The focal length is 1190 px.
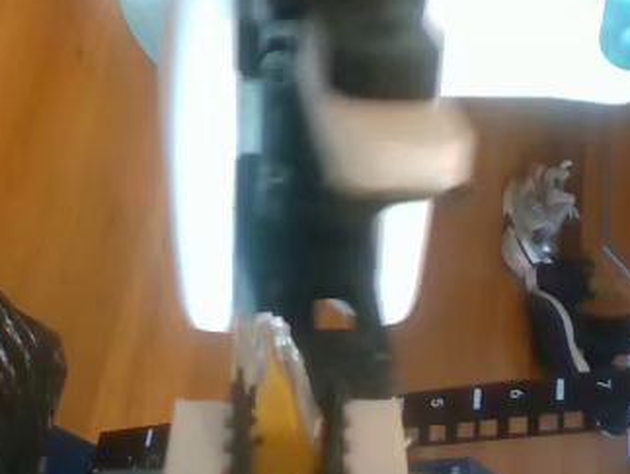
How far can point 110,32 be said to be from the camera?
2.08m

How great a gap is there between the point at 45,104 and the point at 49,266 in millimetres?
266

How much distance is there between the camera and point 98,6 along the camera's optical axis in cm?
206.5

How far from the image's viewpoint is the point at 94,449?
75.4 centimetres

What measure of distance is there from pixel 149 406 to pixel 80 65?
59.2 centimetres

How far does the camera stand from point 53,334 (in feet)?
2.19

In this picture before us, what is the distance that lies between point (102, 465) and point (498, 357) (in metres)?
2.23

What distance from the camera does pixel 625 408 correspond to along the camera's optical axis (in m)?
0.55

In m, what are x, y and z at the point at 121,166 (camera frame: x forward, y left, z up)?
(2.046, 0.334, 0.121)

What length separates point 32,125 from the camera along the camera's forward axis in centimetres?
189.6

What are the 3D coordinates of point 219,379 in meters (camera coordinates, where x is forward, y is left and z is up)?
(2.193, 0.175, -0.261)

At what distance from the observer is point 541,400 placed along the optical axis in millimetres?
582

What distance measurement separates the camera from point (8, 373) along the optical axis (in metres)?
0.64

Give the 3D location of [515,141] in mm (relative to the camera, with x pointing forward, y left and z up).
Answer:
(3188, -539, 257)

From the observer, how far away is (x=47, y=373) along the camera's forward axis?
65.9 centimetres

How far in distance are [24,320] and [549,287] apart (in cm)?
254.8
